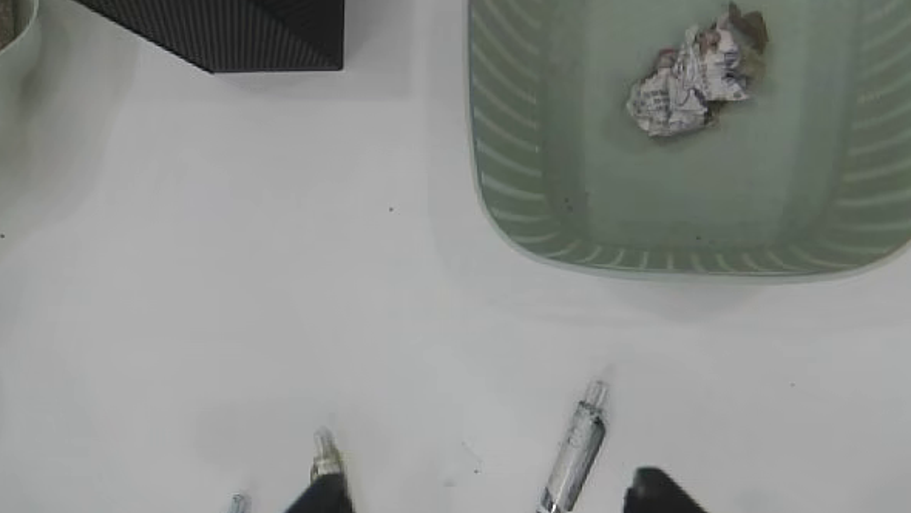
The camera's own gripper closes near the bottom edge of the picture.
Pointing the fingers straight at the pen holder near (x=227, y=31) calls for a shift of 0.097 meters left and 0.057 meters up.
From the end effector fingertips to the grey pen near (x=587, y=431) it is 0.218 meters.
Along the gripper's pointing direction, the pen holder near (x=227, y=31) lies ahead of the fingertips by 0.231 meters.
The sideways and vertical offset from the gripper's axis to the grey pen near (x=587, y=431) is 0.049 meters right and 0.104 meters down.
